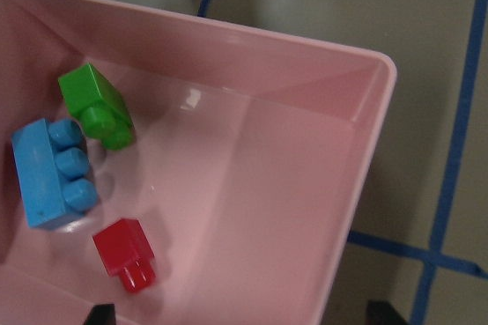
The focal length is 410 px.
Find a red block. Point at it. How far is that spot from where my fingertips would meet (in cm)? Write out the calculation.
Where the fingertips would meet: at (238, 312), depth ≈ 16.0 cm
Red block: at (122, 246), depth ≈ 32.5 cm
Ahead = object depth - fingertip depth = 32.5 - 16.0 = 16.5 cm
Right of the fingertips ≈ -7.9 cm
Down from the fingertips ≈ 0.7 cm
Straight-line distance = √(ahead² + right² + down²) = √(16.5² + (-7.9)² + 0.7²) = 18.3 cm
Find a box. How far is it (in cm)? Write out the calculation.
Location: (240, 177)
Opposite edges: (118, 314), (176, 14)
Apparent size = √((176 - 118)² + (314 - 14)²) = 306 px
Real size ≈ 24.8 cm
Depth = focal length × real size / apparent size = 410 × 24.8 / 306 = 33.2 cm
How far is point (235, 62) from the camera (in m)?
0.32
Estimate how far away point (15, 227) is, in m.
0.39
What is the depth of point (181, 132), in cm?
37.6
